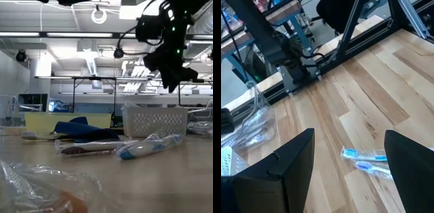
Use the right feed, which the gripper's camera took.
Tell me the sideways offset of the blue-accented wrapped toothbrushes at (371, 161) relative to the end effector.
right 2.4 in

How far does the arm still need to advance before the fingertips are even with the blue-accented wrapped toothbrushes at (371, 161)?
8.3 in

